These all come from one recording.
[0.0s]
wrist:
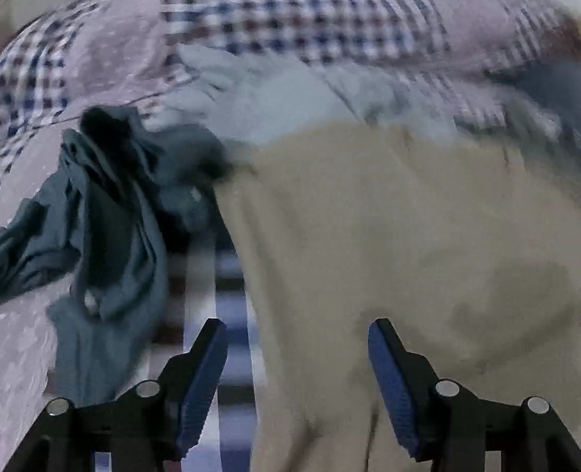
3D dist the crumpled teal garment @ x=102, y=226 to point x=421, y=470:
0.288 m
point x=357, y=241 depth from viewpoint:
0.249 m
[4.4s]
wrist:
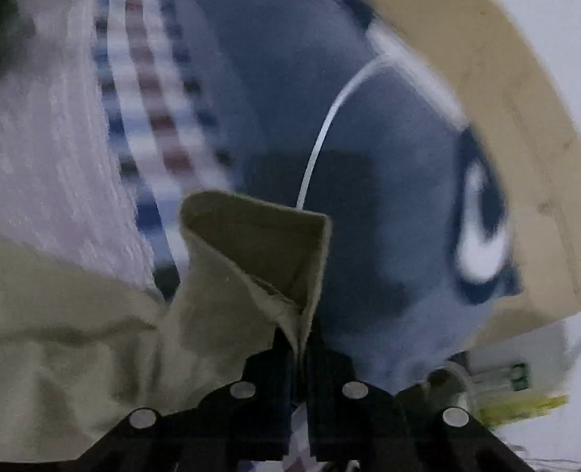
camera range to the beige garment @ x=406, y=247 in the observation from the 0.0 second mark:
0.257 m
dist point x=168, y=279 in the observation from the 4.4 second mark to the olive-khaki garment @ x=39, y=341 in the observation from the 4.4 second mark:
0.102 m
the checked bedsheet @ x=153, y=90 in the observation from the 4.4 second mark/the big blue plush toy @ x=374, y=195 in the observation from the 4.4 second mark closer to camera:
the big blue plush toy
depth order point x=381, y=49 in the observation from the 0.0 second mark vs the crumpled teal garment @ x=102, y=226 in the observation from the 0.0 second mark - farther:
point x=381, y=49 in the observation from the 0.0 second mark
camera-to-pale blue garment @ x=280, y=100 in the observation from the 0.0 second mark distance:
0.361 m
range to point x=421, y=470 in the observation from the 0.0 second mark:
0.146 m
